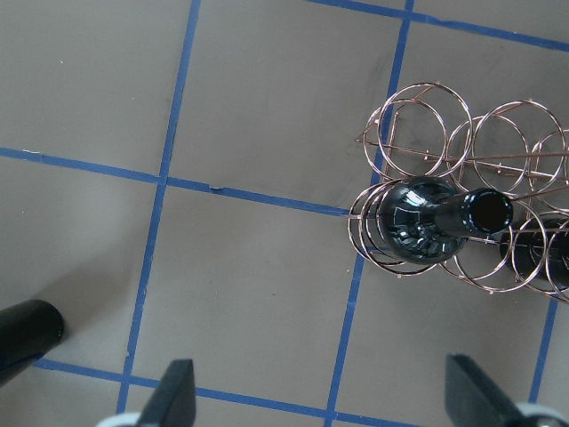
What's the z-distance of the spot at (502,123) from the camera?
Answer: About 483 millimetres
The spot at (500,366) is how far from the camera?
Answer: About 490 millimetres
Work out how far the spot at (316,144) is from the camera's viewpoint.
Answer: About 479 millimetres
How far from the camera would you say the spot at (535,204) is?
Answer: About 486 millimetres
